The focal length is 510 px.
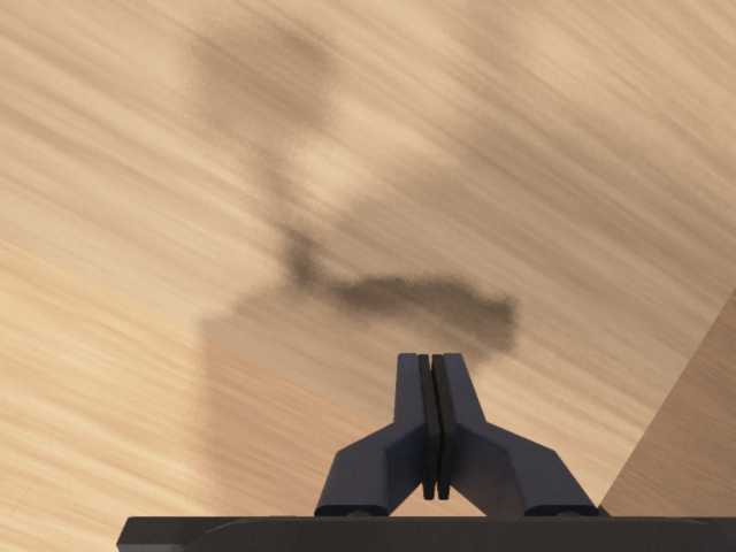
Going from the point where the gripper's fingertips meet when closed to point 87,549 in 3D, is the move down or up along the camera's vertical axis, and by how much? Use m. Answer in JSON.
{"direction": "down", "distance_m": 0.074}

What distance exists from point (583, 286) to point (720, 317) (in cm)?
139.9

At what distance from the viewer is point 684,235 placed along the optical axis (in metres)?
0.209

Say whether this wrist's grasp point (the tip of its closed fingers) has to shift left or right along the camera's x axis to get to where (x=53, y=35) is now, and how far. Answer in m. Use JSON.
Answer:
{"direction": "left", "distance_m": 0.117}

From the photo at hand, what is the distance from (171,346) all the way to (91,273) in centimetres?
3.7

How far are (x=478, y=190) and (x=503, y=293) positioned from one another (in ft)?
0.138

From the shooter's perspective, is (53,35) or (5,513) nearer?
(53,35)

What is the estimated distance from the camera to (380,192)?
187mm

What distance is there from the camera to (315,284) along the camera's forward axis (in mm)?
188

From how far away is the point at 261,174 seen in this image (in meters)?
0.179

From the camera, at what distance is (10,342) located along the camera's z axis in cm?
17.5

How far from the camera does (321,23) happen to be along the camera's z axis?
17.4 centimetres

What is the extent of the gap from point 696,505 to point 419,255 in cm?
163.9

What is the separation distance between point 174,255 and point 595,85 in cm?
16.9

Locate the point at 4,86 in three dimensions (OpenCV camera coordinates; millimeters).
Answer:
(-117, -61, 162)

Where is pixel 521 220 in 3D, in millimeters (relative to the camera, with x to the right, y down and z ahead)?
(60, -22, 197)

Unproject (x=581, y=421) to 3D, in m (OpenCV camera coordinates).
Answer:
(0.091, 0.062, 0.215)

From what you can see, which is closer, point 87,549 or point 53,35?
point 53,35

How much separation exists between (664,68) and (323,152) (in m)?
0.137

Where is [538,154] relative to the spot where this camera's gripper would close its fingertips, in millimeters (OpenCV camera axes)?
(50, -76, 59)

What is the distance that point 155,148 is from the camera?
0.565 ft

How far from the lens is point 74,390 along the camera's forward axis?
18.1 centimetres

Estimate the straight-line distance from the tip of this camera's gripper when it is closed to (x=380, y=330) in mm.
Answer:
62

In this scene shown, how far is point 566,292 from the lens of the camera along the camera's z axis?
205 millimetres

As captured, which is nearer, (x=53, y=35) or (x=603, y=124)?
(x=53, y=35)
